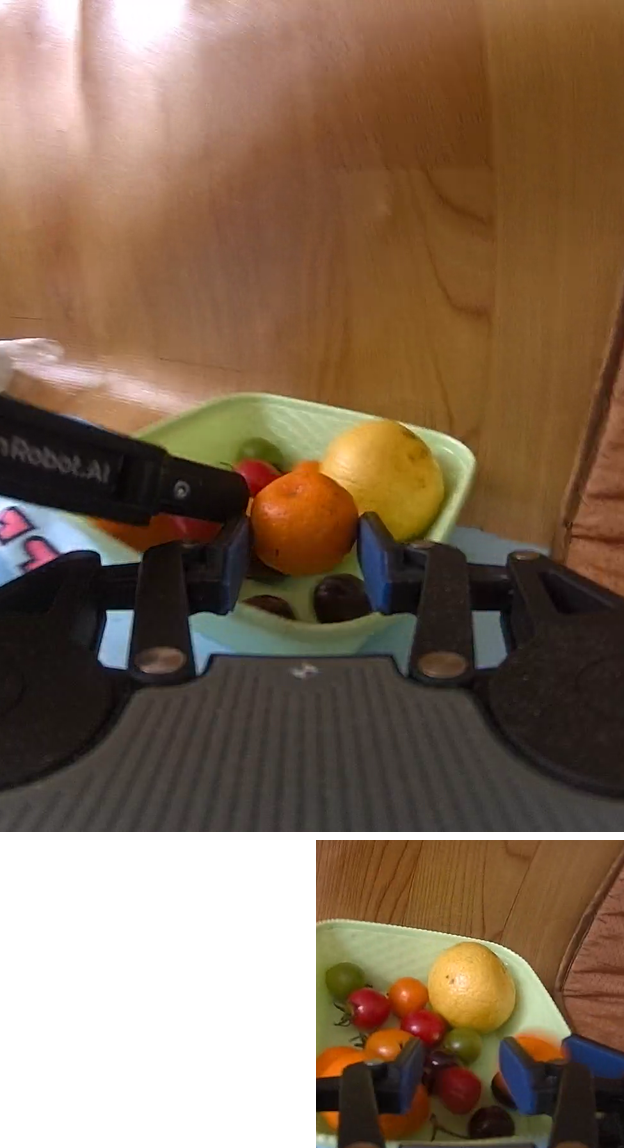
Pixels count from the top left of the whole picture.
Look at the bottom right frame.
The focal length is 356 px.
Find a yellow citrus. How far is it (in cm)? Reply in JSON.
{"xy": [471, 987], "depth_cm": 22.9}
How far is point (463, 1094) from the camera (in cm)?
18.5
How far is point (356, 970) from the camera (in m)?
0.244
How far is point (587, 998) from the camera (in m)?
0.336
